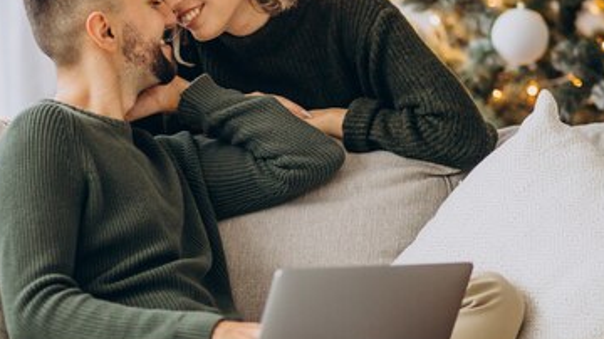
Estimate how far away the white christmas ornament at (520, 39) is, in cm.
310.0
